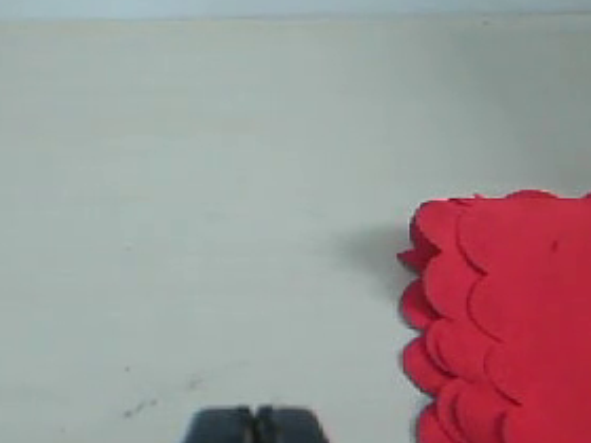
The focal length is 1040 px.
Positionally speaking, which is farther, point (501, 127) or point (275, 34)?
point (275, 34)

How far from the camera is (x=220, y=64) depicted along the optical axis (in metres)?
0.628

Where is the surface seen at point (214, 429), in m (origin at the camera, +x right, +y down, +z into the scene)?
(-0.008, 0.022, 0.108)

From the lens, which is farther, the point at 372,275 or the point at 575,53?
the point at 575,53

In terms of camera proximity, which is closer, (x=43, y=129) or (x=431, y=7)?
(x=43, y=129)

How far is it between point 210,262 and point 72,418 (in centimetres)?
10.7

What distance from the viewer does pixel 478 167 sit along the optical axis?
1.776 feet

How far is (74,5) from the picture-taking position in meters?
0.668

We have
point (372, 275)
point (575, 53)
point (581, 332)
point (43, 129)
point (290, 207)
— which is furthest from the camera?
point (575, 53)

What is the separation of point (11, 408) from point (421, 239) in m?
0.189

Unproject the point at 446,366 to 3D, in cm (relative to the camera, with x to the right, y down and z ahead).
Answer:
(5.8, 5.6, 40.7)

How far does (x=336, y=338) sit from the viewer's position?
1.404ft

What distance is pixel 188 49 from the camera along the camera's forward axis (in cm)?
64.2

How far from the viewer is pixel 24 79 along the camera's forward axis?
1.985ft

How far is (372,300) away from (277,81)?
8.10 inches

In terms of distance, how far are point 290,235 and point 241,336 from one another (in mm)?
75

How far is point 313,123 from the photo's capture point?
0.572m

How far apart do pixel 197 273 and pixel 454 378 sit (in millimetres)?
125

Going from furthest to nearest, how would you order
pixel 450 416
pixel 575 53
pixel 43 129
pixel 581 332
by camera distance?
pixel 575 53
pixel 43 129
pixel 581 332
pixel 450 416

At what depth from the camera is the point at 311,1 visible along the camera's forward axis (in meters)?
0.684

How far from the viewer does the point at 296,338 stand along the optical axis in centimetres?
42.7

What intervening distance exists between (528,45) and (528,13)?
5.1 centimetres

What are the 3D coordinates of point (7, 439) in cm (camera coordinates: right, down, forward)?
(-10.5, 8.0, 37.7)
